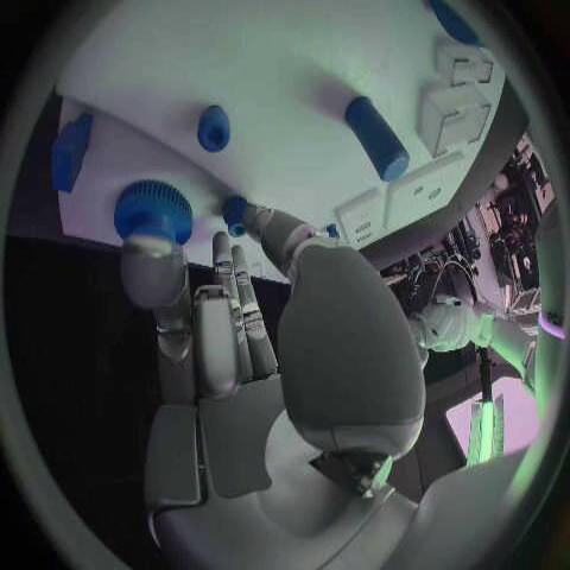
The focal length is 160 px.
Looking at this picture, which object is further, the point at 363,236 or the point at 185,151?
the point at 363,236

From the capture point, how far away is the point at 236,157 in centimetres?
8.0

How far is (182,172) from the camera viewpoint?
79 millimetres

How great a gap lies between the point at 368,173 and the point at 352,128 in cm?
7.3

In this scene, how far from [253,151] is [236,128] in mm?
17

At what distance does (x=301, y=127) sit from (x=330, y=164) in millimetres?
40

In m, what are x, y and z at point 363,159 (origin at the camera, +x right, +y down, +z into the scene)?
(0.068, -0.081, 0.106)

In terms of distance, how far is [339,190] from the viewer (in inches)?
5.42

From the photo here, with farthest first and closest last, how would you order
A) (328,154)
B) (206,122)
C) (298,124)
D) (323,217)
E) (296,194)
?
(323,217) > (296,194) > (328,154) > (298,124) > (206,122)

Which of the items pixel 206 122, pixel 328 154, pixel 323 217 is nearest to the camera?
pixel 206 122

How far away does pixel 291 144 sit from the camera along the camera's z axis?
0.256 feet

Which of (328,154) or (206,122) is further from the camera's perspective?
(328,154)

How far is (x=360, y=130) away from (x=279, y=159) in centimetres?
4.8

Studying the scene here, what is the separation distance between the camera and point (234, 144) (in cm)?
7.1

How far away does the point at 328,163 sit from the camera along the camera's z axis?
9.9 centimetres

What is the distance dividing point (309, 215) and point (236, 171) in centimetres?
9.4

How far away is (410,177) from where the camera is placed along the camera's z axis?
0.127m

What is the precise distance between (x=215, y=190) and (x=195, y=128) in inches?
1.84

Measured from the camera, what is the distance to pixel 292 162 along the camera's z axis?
0.091 m

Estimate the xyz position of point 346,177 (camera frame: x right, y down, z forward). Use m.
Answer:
(0.057, -0.075, 0.122)

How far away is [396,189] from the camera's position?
0.139m

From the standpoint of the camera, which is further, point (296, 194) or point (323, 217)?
point (323, 217)

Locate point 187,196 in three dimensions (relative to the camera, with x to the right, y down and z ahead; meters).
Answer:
(-0.067, -0.050, 0.097)
